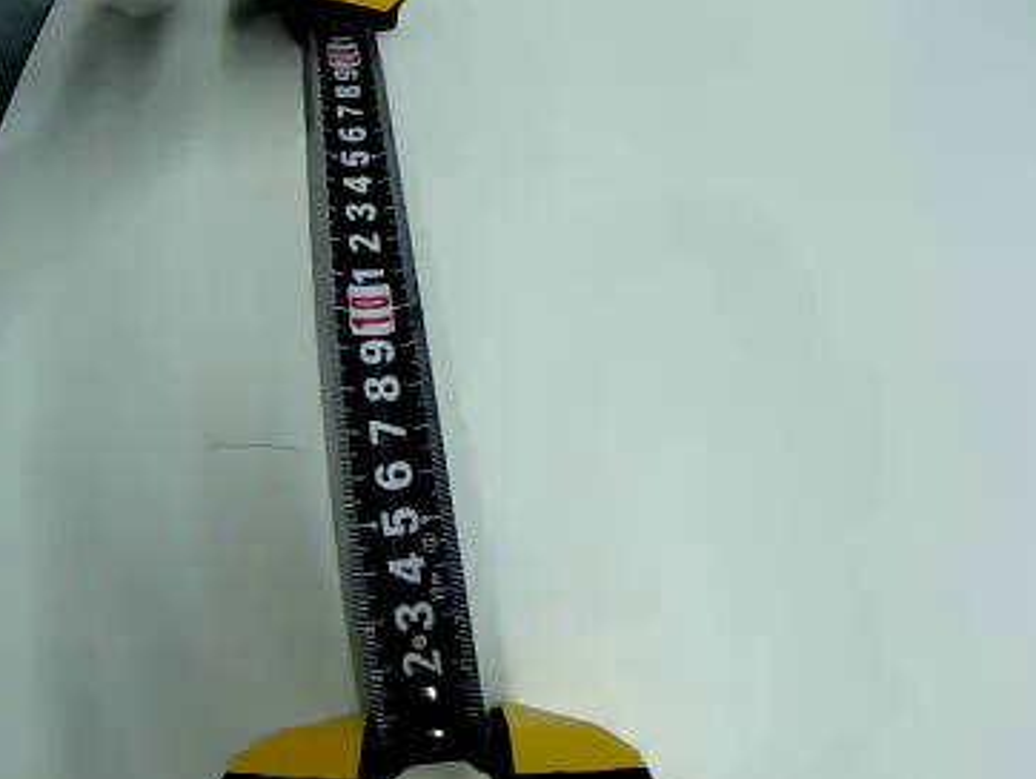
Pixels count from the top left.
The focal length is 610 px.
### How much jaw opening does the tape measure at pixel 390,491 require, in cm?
2.4 centimeters

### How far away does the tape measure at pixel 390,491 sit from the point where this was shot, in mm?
125 millimeters

